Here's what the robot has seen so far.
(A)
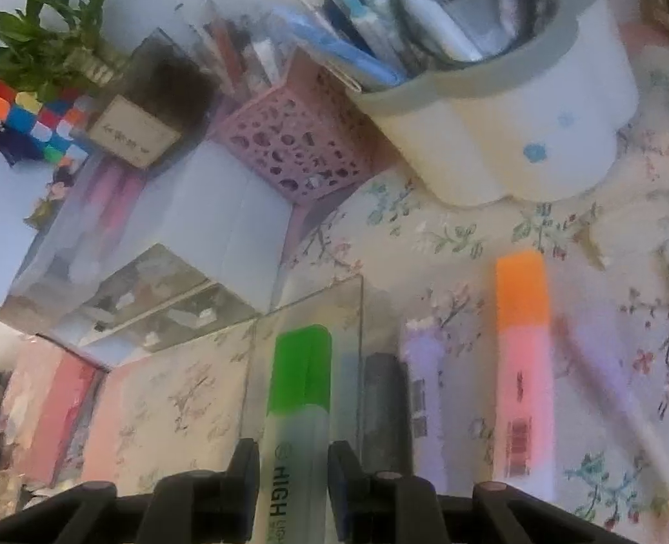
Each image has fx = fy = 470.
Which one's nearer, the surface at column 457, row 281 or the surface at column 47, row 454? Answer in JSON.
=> {"value": "surface at column 457, row 281"}
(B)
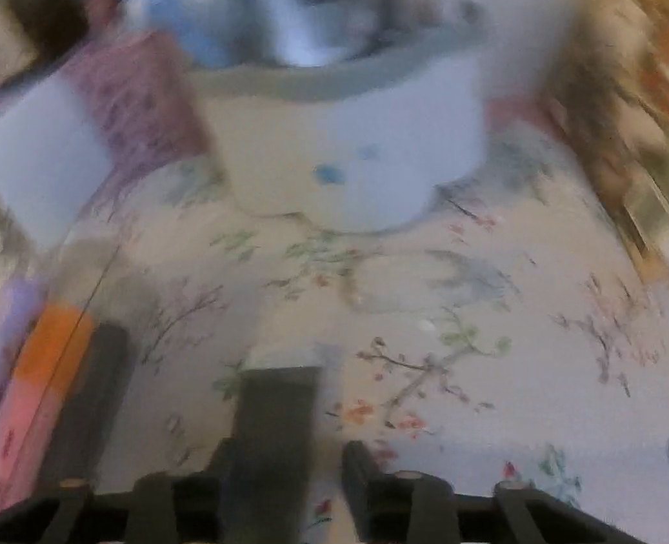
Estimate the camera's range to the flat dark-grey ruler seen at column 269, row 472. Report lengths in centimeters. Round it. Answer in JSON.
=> {"value_cm": 16}
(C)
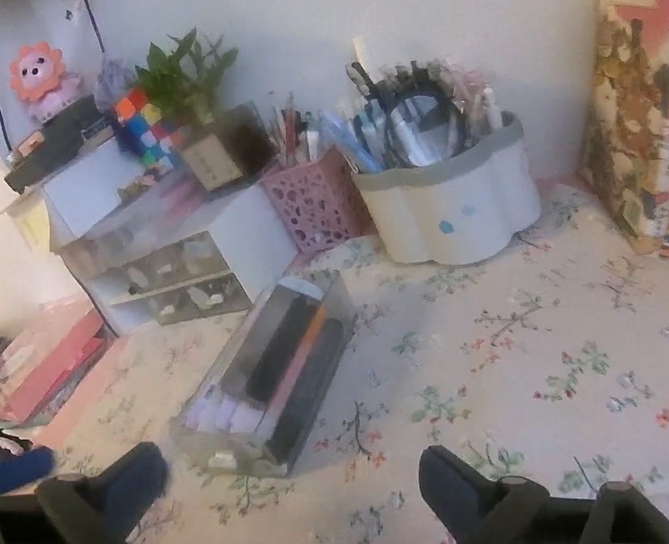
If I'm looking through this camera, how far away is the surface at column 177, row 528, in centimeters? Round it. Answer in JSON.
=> {"value_cm": 26}
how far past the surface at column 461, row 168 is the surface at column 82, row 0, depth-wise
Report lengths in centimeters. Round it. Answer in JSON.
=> {"value_cm": 13}
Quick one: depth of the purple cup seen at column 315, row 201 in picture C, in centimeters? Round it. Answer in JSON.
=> {"value_cm": 49}
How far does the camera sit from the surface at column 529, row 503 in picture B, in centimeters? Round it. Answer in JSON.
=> {"value_cm": 8}
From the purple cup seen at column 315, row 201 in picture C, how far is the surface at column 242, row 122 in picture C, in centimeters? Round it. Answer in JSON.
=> {"value_cm": 12}
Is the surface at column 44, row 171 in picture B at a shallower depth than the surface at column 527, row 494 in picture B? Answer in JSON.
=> {"value": false}
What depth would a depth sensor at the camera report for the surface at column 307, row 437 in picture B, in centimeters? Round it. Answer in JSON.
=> {"value_cm": 17}
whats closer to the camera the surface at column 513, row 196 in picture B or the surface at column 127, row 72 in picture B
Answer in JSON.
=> {"value": "surface at column 513, row 196 in picture B"}
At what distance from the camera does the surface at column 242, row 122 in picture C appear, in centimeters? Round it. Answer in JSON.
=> {"value_cm": 49}
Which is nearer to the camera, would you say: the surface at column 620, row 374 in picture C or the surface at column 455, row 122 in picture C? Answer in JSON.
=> {"value": "surface at column 620, row 374 in picture C"}
